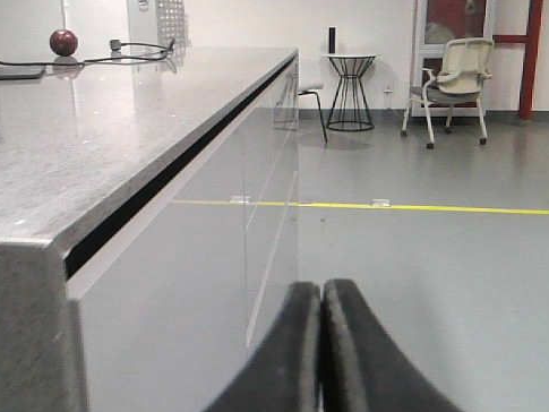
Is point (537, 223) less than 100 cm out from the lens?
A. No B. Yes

A.

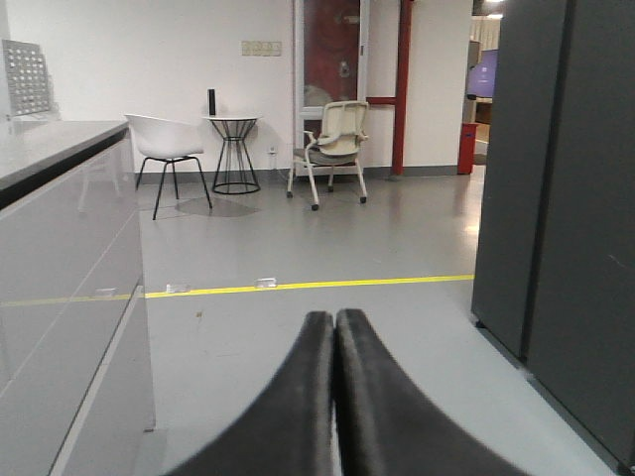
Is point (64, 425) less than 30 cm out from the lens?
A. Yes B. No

B.

